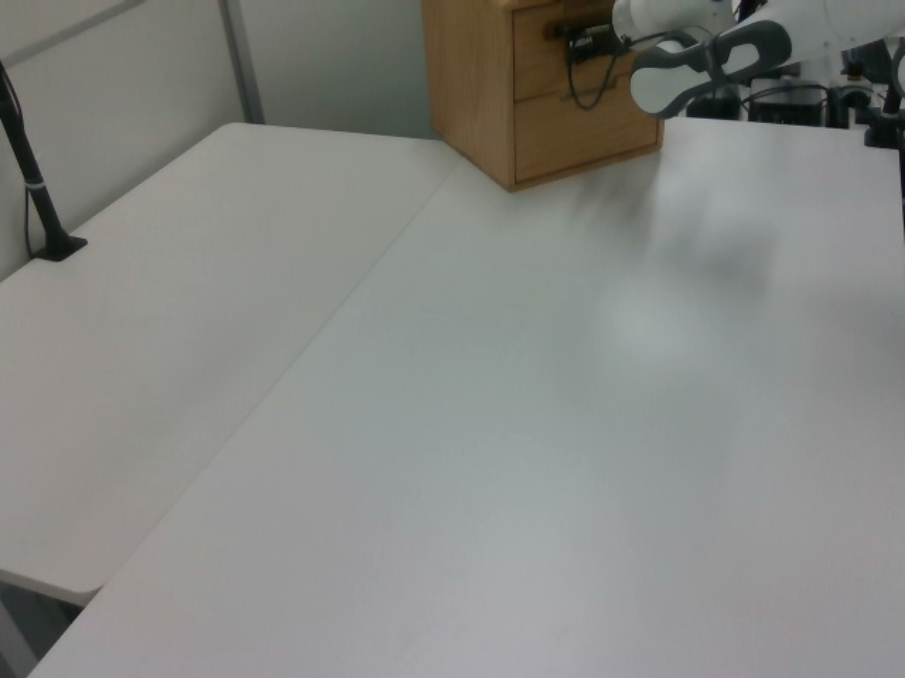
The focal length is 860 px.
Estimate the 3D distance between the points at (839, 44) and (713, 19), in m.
0.209
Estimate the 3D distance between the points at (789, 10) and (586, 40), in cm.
40.6
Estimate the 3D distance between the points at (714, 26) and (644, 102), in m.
0.137
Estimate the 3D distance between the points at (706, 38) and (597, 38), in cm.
20.7
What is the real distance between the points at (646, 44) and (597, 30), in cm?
9.6
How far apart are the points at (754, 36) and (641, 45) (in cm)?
27.1
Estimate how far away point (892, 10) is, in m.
0.950
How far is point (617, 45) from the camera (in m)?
1.338
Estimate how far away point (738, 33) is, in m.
1.074
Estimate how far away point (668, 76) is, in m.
1.173
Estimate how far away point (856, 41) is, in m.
1.015
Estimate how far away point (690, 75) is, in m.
1.149
